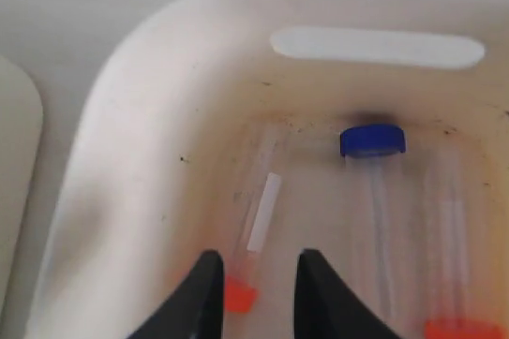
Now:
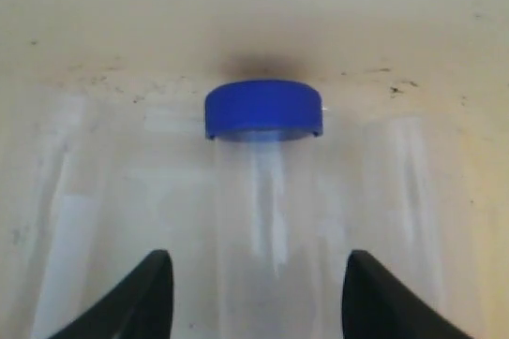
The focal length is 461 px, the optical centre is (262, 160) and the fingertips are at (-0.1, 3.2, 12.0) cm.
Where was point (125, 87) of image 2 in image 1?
[294, 123]
